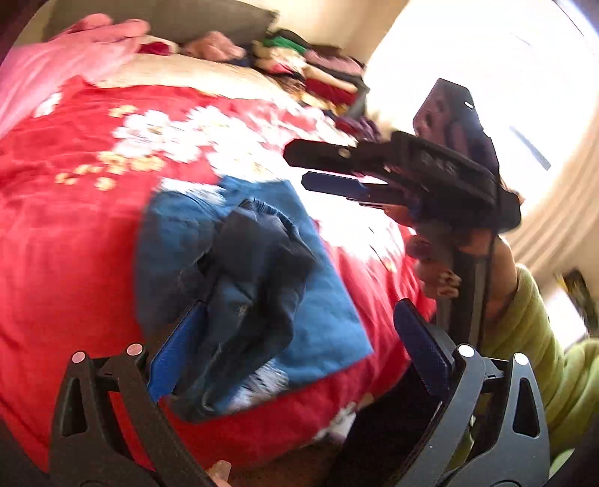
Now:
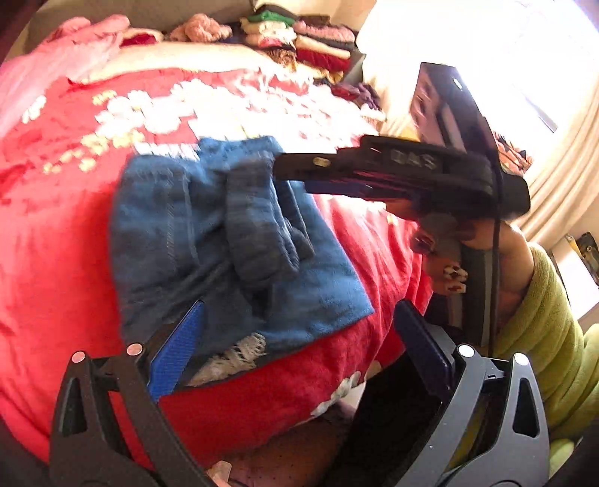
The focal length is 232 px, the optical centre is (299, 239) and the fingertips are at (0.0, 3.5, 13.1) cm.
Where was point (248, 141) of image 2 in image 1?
[267, 185]
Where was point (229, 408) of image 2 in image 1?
[248, 432]
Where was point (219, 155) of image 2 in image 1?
[241, 196]
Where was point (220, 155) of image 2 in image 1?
[242, 196]
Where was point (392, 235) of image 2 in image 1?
[390, 281]
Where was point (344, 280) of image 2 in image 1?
[350, 325]
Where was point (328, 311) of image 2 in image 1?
[337, 352]
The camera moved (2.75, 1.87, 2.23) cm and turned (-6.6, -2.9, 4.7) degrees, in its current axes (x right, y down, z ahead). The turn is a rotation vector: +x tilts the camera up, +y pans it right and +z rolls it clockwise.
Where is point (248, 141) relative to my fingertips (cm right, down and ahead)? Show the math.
Match in image 1: (267, 185)
Lens distortion: too large to triangulate
Depth ≈ 24.1 cm
Right of the camera ≈ -5.7 cm
Down from the camera ≈ -11.0 cm
Offset = (right, down, depth) - fingertips = (-5.7, -11.0, 24.1) - (0.0, 3.5, 13.1) = (-5.7, -14.5, 11.0) cm
Between the fingers? no
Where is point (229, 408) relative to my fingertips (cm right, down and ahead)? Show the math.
Match in image 1: (248, 432)
Lens distortion: too large to triangulate
Depth ≈ 12.5 cm
Right of the camera ≈ -4.9 cm
Down from the camera ≈ 11.8 cm
Offset = (right, down, depth) - fingertips = (-4.9, 11.8, 12.5) - (0.0, 3.5, 13.1) = (-4.9, 8.3, -0.6) cm
Between the fingers? no
